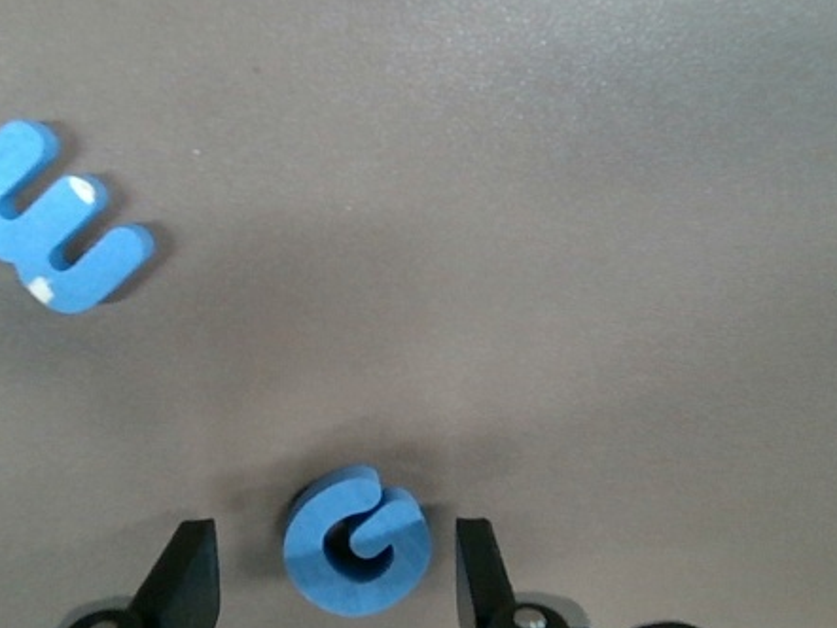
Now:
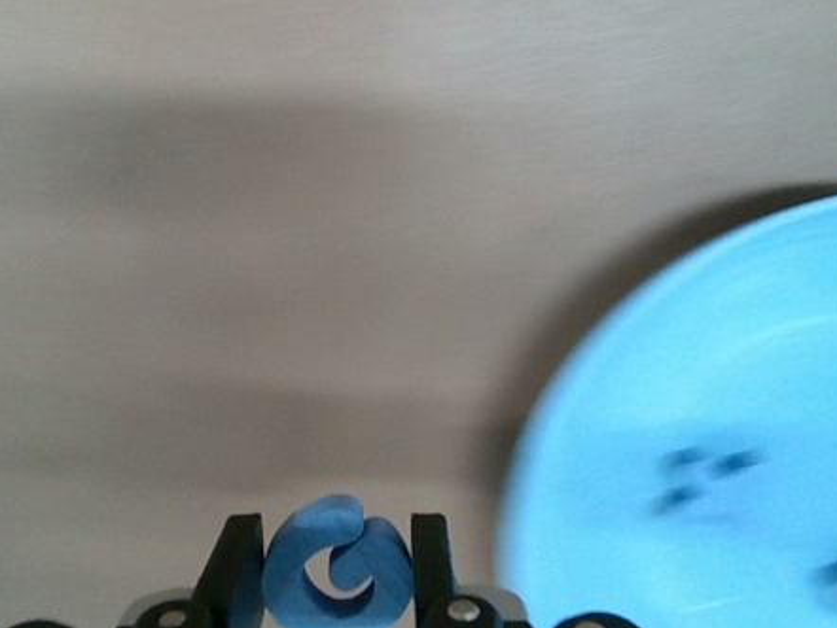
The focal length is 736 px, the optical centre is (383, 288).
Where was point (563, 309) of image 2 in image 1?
out of view
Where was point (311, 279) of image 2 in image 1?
out of view
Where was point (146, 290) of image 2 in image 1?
out of view
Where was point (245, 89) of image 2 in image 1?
out of view
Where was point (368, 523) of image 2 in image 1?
moved
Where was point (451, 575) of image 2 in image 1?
on the gripper
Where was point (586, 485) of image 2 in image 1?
out of view
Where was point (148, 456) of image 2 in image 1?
out of view
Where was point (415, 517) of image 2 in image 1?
on the gripper
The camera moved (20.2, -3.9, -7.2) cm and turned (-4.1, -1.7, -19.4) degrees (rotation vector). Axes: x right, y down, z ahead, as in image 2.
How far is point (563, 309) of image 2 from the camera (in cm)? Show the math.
In image 1: out of view, so can't triangulate
Depth by eye ≈ 21.2 cm
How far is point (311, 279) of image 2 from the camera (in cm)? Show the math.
In image 1: out of view, so can't triangulate
Depth by eye ≈ 21.3 cm
